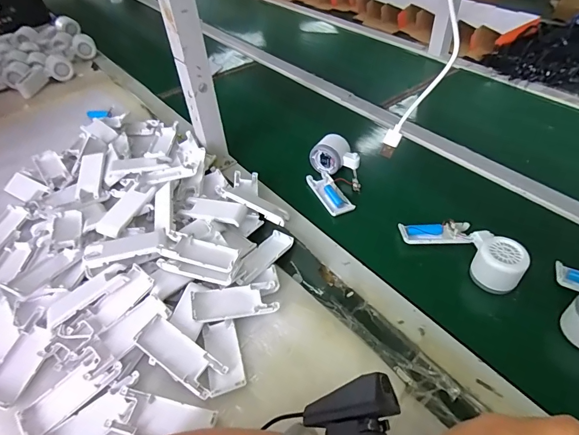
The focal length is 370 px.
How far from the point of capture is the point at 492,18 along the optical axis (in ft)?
3.162

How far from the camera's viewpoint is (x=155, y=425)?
1.240 feet

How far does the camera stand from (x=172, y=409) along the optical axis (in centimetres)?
38.6

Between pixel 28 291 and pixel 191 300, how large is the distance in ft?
0.690

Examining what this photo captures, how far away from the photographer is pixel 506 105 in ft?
2.634

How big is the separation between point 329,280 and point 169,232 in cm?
22.6

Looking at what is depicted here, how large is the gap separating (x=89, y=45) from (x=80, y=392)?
1023mm

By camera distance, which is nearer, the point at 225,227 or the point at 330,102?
the point at 225,227

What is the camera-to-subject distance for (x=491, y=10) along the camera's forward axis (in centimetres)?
99.4

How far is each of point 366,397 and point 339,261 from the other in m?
0.268

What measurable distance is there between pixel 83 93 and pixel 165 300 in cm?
75.7

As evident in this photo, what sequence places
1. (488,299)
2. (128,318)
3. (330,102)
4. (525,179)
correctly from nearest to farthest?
(128,318) → (488,299) → (525,179) → (330,102)

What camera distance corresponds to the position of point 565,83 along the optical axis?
0.836 meters

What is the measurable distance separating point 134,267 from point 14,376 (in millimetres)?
167

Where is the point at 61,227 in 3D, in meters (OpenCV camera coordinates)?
(-0.332, 0.014, 0.549)

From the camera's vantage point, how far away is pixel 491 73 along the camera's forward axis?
890 millimetres

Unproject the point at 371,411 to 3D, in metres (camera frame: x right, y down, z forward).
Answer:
(0.057, 0.135, 0.259)

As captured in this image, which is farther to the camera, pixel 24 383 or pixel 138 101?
pixel 138 101

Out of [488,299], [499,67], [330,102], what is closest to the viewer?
[488,299]

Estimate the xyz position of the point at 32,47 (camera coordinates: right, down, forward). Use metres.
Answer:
(-0.757, -0.501, 1.101)

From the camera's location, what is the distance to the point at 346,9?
123.4 centimetres

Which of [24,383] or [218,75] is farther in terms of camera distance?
[218,75]

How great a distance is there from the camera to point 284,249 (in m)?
0.525
